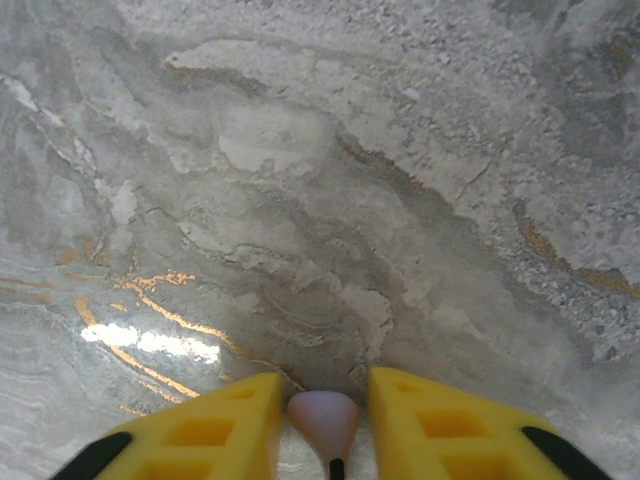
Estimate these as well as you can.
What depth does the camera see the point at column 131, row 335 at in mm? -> 95 mm
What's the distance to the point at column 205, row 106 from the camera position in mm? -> 83 mm
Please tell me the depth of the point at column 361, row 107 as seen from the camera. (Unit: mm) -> 82 mm
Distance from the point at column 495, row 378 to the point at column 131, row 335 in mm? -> 88 mm
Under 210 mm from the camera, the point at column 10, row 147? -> yep
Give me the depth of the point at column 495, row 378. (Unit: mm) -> 92 mm
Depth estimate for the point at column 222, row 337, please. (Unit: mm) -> 94 mm
